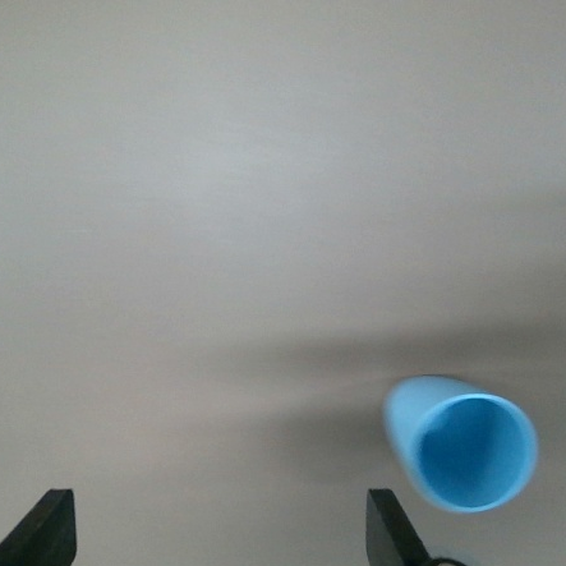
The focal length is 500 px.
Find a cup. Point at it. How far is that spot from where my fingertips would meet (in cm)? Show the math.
Where the fingertips would meet: pixel (222, 499), depth ≈ 16.4 cm
Cup: pixel (477, 452), depth ≈ 36.1 cm
Forward = object depth - fingertip depth = 36.1 - 16.4 = 19.7 cm
Right of the fingertips ≈ 17.5 cm
Down from the fingertips ≈ 4.1 cm
Total distance = sqrt(forward^2 + right^2 + down^2) = sqrt(19.7^2 + 17.5^2 + 4.1^2) = 26.7 cm
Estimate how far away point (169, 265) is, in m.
0.414
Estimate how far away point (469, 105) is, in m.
0.369
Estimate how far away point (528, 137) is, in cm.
36.8
